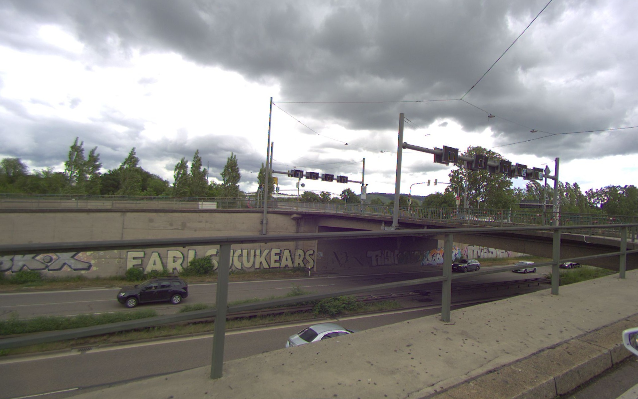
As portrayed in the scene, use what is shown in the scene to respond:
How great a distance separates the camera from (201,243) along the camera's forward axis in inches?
1268

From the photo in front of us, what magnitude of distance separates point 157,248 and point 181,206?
25.4 feet

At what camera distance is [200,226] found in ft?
105

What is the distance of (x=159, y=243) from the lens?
99.4 feet

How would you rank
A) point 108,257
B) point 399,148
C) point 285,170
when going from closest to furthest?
point 399,148, point 108,257, point 285,170

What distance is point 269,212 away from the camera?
35.8 m

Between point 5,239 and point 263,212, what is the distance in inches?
812

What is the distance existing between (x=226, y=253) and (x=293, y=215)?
8310mm

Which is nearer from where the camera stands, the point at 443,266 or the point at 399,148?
the point at 399,148

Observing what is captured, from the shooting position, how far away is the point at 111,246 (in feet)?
93.3

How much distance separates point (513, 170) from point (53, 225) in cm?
4188

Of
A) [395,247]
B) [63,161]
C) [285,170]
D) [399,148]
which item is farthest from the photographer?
[285,170]

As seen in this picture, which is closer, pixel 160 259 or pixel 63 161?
pixel 160 259

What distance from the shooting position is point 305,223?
38068 mm

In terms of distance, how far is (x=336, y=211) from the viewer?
32.3m

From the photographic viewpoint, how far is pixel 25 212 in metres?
25.6

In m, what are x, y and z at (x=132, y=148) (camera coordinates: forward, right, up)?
(40.03, -23.10, 6.25)

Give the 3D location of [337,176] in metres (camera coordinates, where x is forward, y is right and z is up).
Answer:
(61.24, 3.06, 4.58)

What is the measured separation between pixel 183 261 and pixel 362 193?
3963 cm

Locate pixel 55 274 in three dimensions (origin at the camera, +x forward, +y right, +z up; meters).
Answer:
(26.27, -21.36, -5.57)

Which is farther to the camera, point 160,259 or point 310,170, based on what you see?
point 310,170

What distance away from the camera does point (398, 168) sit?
82.5 ft

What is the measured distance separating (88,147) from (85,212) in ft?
66.0
